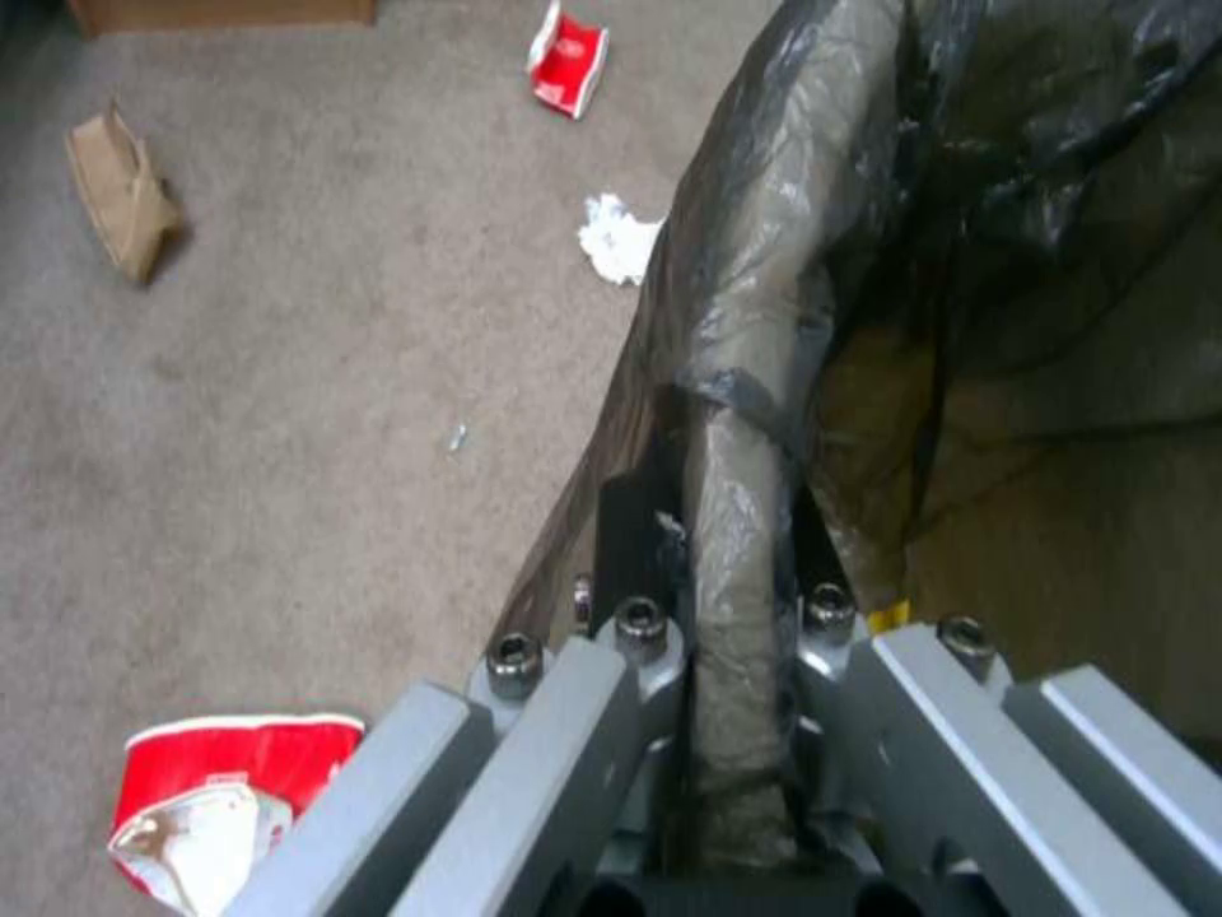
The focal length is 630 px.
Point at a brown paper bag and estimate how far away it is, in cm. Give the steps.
Pixel: (129, 208)
Endpoints: (90, 212), (156, 177)
Span in the image = √((156 - 90)² + (212 - 177)²) = 75 px
Real span ≈ 7.8 cm
Distance = focal length · real span / span in the image = 630 · 7.8 / 75 = 65.5 cm
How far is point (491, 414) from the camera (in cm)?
60.9
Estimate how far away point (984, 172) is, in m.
0.18
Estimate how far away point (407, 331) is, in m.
0.66
